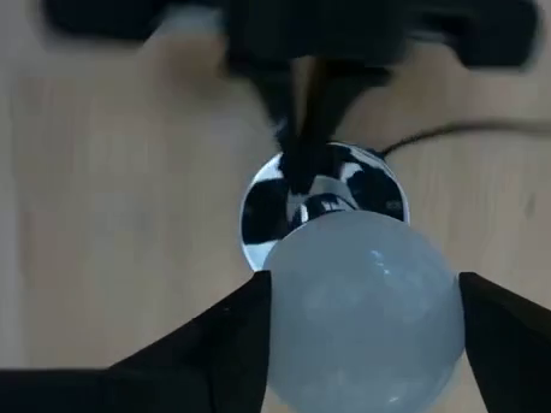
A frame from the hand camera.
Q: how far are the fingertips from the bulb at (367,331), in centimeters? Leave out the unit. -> 1.7
